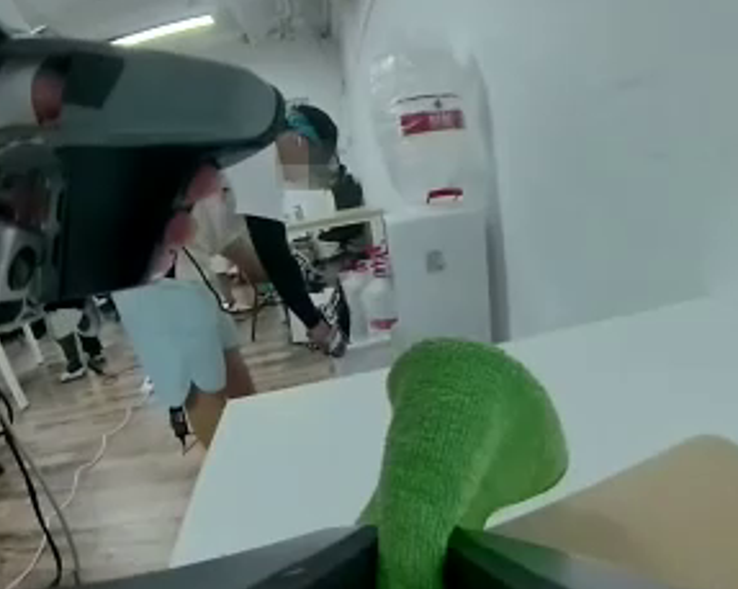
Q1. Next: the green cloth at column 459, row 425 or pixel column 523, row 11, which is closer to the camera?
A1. green cloth at column 459, row 425

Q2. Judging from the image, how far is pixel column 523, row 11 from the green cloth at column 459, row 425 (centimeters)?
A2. 98.6

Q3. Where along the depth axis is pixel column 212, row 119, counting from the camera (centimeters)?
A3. 13.4

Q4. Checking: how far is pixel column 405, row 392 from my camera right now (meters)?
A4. 0.108

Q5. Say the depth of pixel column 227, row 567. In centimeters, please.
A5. 7.0

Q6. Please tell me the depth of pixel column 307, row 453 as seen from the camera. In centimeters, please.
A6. 28.5

